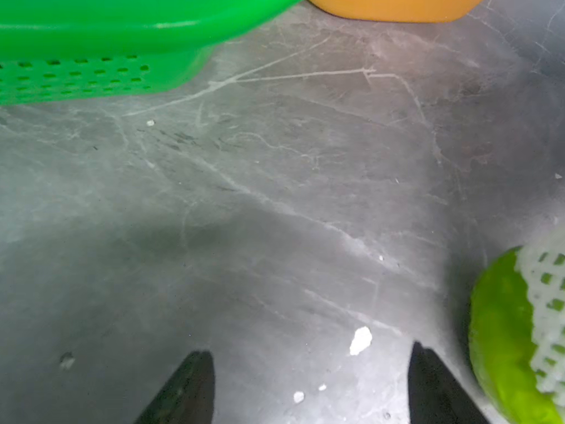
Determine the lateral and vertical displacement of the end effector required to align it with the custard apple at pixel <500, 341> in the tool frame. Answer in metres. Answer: 0.075 m right, then 0.045 m down
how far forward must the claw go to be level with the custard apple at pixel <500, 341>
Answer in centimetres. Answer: ~4.3 cm
